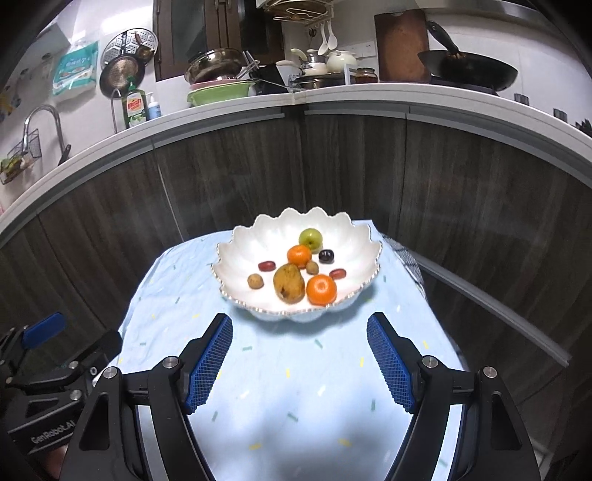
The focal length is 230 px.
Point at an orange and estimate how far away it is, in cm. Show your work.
Location: (321, 288)
Opposite edges: (306, 289), (336, 289)
Span in pixels = 336 - 306 = 30 px
True span ≈ 4.6 cm
Distance from the camera = focal length · true span / span in pixels = 230 · 4.6 / 30 = 35.3 cm
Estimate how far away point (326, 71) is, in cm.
87.9
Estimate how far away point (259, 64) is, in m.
0.833
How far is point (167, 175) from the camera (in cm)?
49.2
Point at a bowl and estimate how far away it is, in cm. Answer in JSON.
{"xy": [204, 96], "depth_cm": 66.4}
